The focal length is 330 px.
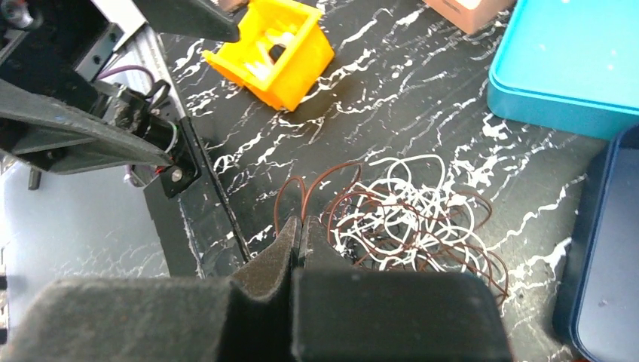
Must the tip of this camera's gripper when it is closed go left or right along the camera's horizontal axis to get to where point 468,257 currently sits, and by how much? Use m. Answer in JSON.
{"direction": "right", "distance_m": 0.153}

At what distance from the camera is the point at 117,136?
16.1 centimetres

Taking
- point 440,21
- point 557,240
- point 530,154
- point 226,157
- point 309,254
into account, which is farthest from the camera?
point 226,157

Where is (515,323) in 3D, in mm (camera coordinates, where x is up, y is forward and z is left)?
(-124, 287, -174)

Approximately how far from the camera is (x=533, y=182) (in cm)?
31.3

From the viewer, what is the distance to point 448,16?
0.395 metres

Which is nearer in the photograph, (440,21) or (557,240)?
(557,240)

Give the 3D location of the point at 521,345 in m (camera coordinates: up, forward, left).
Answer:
(-0.140, 0.280, -0.175)

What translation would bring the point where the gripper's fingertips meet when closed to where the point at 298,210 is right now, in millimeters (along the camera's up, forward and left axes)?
(-15, 261, 19)

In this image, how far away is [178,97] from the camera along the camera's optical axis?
57.6 cm

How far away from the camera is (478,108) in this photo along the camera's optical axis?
1.168ft

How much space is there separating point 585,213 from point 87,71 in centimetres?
38.3

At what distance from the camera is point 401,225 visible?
0.353 meters

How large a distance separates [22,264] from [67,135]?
66.9cm

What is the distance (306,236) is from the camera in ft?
0.373

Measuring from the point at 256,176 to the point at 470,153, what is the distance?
27.1 cm

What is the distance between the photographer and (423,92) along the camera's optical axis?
0.387 m

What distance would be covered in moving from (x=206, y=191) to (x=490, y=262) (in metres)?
0.383

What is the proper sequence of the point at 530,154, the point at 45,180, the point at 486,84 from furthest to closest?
1. the point at 45,180
2. the point at 486,84
3. the point at 530,154

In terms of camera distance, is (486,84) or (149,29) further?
(149,29)

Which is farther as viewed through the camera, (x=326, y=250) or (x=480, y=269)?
(x=480, y=269)

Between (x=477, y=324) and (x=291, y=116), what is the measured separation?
0.445m

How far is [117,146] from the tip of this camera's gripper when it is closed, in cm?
10.9

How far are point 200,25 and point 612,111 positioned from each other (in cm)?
31.9

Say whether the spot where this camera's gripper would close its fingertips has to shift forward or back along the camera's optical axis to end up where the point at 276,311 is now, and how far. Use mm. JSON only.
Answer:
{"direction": "back", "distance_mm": 98}

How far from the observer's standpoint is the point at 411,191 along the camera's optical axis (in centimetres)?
35.9

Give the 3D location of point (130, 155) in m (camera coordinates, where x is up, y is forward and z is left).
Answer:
(0.015, 0.174, 0.102)
